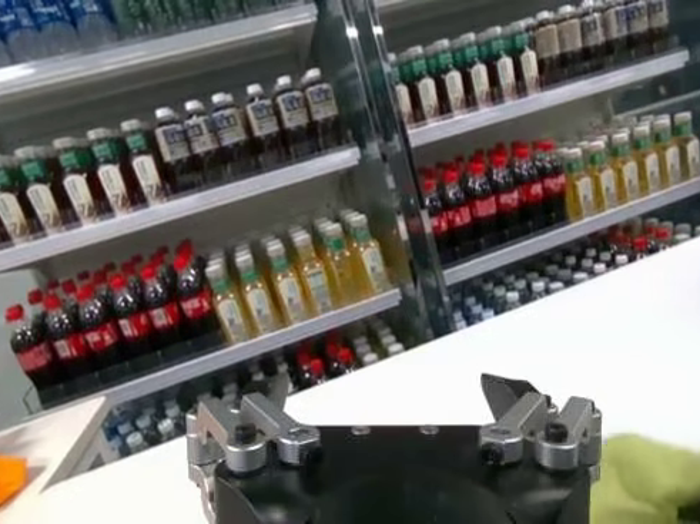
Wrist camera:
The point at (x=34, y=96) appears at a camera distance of 105.8 centimeters.
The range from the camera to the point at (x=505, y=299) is 126.8 centimeters.
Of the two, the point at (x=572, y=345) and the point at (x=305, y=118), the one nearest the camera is the point at (x=572, y=345).
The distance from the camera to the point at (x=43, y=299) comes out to 105.5 centimeters.
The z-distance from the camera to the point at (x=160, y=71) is 112.8 centimeters.
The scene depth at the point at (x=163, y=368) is 107.4 centimeters.
